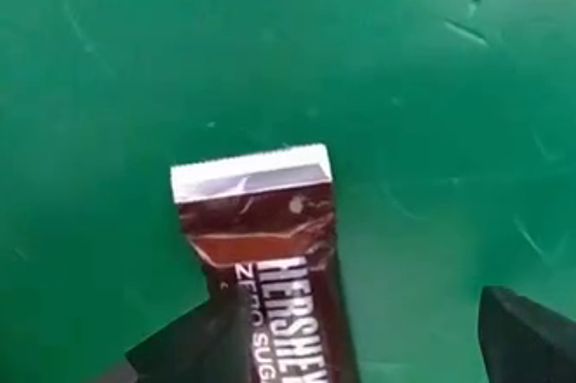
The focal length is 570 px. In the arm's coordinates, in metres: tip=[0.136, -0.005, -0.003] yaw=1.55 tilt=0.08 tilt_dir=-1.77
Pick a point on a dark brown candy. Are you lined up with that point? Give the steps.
Dark brown candy: pixel (275, 326)
Spot straight below the gripper: (374, 290)
Gap right in the image ≈ -0.019 m
Gap up in the image ≈ -0.004 m
Image right, in the arm's axes = (cos(yaw), sin(yaw)) = (cos(1.55), sin(1.55)) = (0.021, 1.000)
Image up, in the arm's axes = (-sin(yaw), cos(yaw)) = (-1.000, 0.021)
Move = gap right × image right + gap up × image up = -0.019 × (0.021, 1.000) + (-0.004) × (-1.000, 0.021) = (0.004, -0.019) m
Target = tip + move = (0.136, -0.005) + (0.004, -0.019) = (0.140, -0.024) m
Length of the move = √(0.004² + (-0.019)²) = 0.019 m
Lined up (within 0.02 m)? 0.019 < 0.02, so yes
